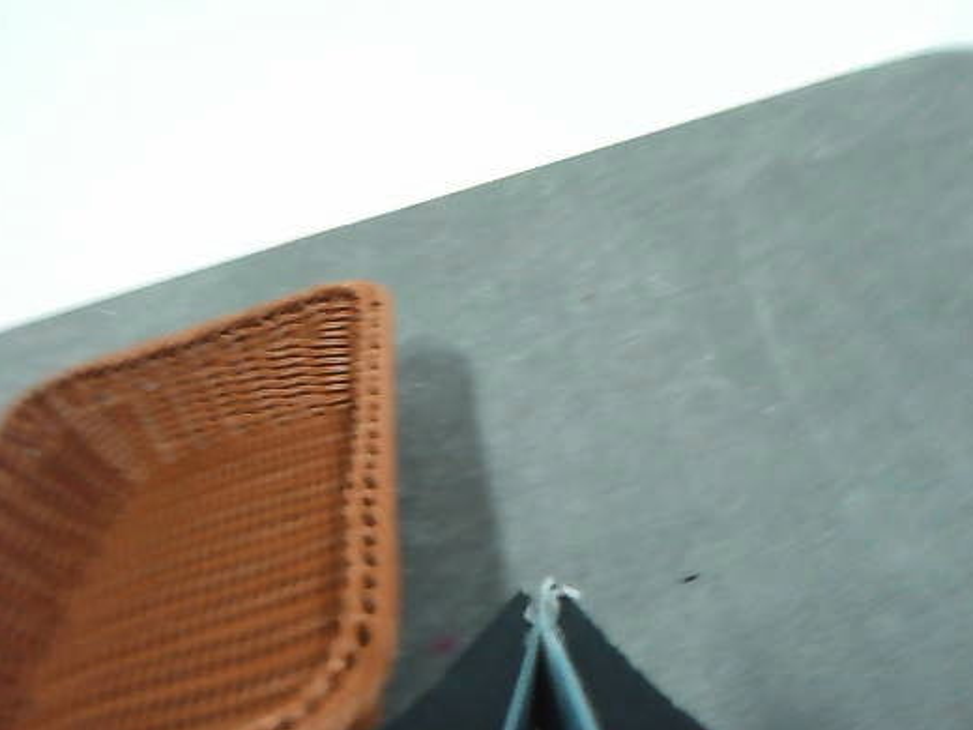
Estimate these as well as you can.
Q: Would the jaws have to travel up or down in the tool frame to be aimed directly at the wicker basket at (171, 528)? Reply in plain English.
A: Move down.
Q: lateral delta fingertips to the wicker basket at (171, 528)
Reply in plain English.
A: It's 0.168 m left.
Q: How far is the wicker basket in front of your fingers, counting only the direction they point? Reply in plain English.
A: Close to 0.233 m.
